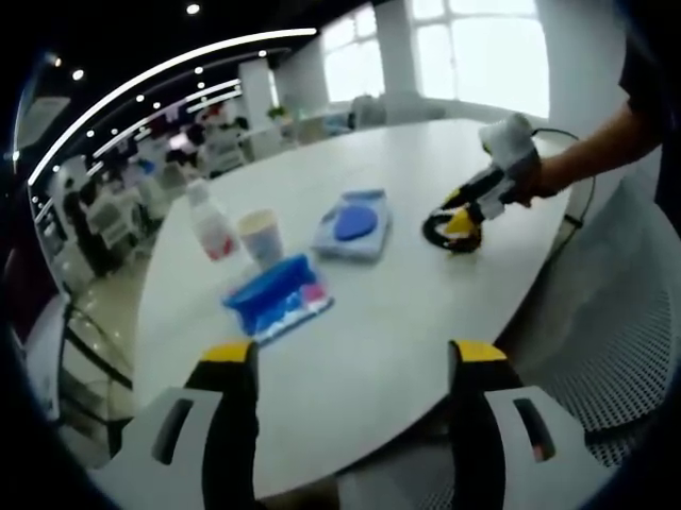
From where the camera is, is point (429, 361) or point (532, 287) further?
point (532, 287)

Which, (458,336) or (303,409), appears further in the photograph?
(458,336)

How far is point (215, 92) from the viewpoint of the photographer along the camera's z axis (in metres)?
3.79

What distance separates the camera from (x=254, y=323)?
0.26 metres

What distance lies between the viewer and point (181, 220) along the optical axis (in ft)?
1.99

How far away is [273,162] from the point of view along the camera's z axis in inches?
36.82

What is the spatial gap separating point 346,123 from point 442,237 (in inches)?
112.07

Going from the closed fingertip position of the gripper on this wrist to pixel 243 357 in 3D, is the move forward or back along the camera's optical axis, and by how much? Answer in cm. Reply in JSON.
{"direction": "back", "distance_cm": 3.5}

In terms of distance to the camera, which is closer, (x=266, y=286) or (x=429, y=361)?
(x=429, y=361)

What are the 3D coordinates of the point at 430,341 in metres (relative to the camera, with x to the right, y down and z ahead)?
(0.088, 0.101, 0.224)

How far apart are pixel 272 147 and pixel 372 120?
56.72 inches

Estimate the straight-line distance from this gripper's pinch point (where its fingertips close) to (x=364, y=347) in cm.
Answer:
12.2

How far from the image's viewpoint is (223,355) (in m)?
0.09

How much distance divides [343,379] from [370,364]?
0.03m

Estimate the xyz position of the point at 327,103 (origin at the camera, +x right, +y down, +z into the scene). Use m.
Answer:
(-0.473, -3.016, 3.923)

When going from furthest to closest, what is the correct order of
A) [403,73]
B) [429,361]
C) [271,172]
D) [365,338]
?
1. [403,73]
2. [271,172]
3. [365,338]
4. [429,361]

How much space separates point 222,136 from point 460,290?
3.15 metres

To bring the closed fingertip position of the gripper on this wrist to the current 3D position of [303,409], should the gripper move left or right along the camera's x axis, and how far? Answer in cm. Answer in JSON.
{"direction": "left", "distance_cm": 4.3}

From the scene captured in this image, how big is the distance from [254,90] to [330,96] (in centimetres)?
201.1

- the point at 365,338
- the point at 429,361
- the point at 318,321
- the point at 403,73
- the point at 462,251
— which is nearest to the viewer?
the point at 429,361

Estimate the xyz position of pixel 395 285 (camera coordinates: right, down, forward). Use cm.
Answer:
(6.0, 4.7, 29.7)

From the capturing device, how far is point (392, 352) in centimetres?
22.2

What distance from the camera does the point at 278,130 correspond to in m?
2.73

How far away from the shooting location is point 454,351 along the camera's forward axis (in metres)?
0.10

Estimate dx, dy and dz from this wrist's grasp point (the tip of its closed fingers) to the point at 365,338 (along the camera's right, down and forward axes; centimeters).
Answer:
(2.0, 4.9, 11.6)

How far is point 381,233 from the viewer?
38.0 centimetres

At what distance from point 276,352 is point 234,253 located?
0.16 meters
